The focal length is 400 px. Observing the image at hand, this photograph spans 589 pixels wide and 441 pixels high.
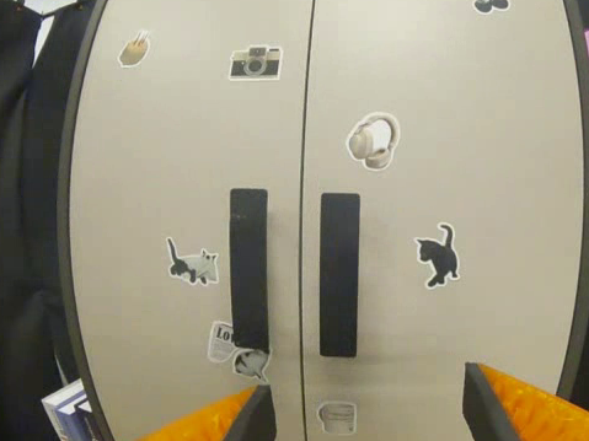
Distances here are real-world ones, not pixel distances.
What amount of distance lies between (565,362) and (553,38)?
37.6cm

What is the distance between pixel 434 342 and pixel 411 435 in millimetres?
128

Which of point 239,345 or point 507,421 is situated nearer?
point 507,421

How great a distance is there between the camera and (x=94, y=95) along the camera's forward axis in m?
0.389

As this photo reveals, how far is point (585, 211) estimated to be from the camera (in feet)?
0.953

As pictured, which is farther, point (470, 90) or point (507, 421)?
point (470, 90)

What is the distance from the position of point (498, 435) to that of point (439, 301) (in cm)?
24.9

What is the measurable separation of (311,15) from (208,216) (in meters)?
0.244

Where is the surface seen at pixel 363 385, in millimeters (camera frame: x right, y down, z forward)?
(61, 180, 344)

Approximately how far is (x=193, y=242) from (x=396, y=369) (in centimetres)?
23.4

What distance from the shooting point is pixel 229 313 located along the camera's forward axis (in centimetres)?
36.4

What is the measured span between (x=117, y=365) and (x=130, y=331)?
6.2cm

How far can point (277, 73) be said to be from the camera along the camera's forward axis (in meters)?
0.345

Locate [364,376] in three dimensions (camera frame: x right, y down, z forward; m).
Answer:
(0.062, 0.169, 0.343)

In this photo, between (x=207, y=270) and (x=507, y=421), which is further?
(x=207, y=270)

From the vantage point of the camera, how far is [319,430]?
35.7 cm

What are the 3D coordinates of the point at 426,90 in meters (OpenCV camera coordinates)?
(0.115, -0.134, 0.320)

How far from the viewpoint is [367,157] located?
0.333 m

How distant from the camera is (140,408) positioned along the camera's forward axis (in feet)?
1.307

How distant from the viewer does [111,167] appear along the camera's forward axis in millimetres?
384

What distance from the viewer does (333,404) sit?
0.351m
